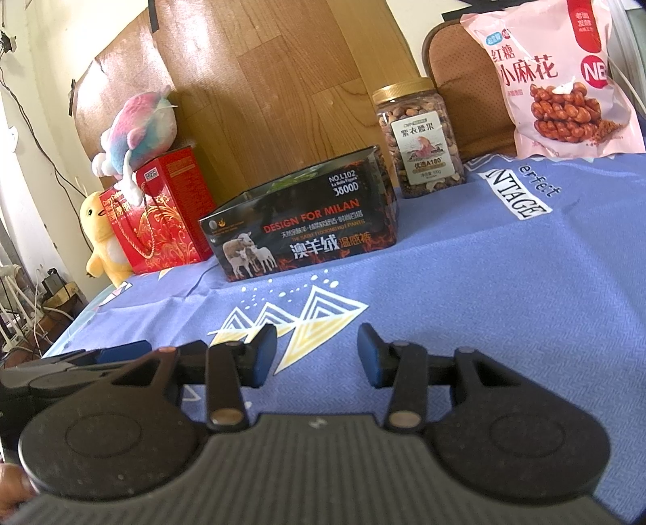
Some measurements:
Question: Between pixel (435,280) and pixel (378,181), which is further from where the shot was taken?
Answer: Pixel (378,181)

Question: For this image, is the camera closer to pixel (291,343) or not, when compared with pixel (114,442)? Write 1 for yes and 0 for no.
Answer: 0

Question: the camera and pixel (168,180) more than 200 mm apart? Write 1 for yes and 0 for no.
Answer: 1

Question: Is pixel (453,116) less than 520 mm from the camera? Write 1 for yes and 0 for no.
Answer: 1

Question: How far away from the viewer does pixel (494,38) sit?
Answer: 267 mm

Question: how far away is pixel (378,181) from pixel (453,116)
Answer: 245 mm

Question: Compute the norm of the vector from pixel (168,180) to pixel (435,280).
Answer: 420 mm

